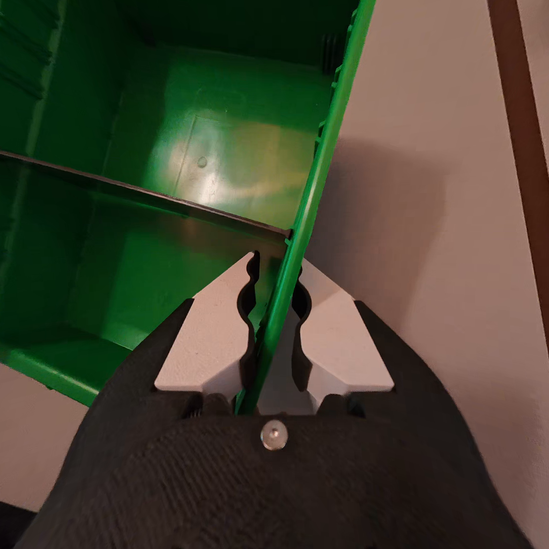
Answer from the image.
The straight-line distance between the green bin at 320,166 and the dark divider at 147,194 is 9.3 cm.
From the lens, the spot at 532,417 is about 16.1 cm away.
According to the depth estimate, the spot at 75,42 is 16.9 cm from the camera.
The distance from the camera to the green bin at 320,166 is 9.1 cm.
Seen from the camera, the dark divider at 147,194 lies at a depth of 12.4 cm.
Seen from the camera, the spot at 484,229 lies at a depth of 18.5 cm.
